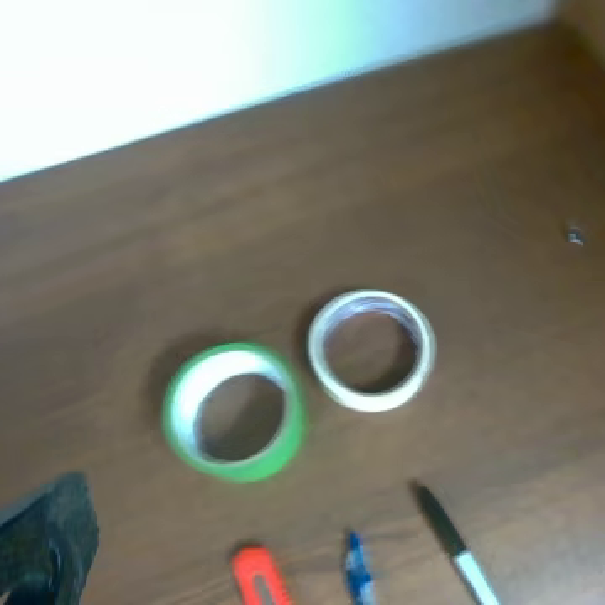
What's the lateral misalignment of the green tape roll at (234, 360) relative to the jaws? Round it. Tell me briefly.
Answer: It comes to 0.09m to the left.
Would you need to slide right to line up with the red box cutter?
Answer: No.
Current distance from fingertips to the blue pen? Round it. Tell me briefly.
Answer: Looks like 0.31m.
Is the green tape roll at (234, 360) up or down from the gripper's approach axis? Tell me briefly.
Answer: Move down.
